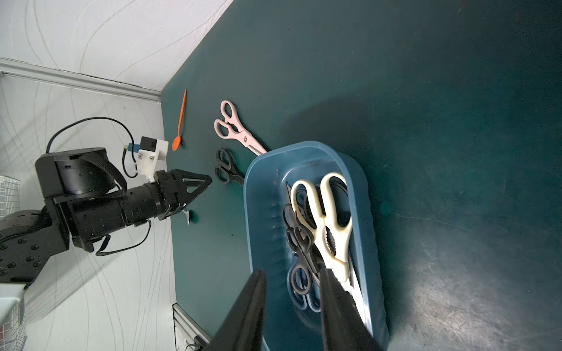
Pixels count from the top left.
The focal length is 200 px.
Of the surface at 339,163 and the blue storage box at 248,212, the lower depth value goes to the surface at 339,163.
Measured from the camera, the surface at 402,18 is 20.1 centimetres away.
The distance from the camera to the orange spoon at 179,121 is 60.5 centimetres.
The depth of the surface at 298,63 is 29.0 centimetres.
